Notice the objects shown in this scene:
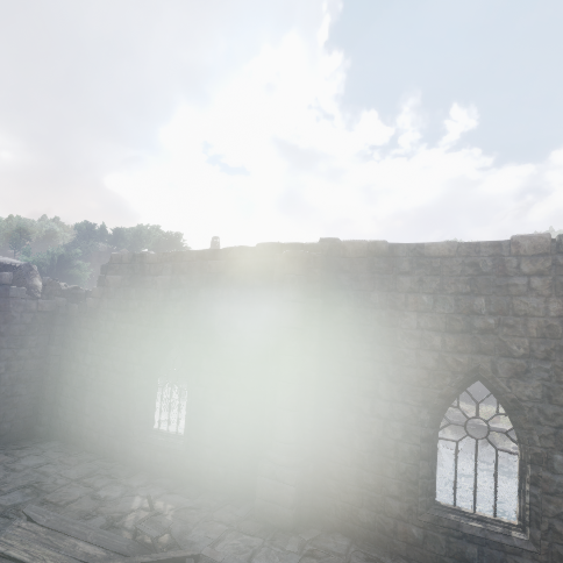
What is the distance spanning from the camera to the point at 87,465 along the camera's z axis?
11168 mm

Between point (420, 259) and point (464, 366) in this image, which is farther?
point (420, 259)

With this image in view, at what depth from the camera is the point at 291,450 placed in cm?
896

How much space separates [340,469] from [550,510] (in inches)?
158

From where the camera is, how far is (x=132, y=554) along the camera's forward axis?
6851mm

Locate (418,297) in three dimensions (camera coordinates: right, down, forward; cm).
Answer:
(308, 37, 876)

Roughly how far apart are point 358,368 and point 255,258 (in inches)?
157

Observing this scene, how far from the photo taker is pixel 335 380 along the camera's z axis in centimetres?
928

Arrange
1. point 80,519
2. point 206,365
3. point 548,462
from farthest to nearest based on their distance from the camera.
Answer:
1. point 206,365
2. point 80,519
3. point 548,462

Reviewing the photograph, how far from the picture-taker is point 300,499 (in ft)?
29.4

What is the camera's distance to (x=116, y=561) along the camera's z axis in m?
6.03

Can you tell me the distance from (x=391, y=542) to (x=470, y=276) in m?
6.09

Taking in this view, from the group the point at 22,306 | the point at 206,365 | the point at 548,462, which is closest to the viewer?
the point at 548,462

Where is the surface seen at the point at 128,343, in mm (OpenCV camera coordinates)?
(-5119, 2094, 12037)

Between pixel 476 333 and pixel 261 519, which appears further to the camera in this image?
pixel 261 519

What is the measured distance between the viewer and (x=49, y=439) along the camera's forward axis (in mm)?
12736

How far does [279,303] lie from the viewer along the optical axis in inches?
381

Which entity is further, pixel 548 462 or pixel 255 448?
pixel 255 448

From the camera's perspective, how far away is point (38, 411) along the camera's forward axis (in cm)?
1293

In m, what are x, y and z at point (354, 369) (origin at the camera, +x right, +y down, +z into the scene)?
(1.72, 2.13, 9.13)

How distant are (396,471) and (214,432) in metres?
4.85

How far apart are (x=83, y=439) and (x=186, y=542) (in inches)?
259

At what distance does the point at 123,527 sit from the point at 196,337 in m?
4.89
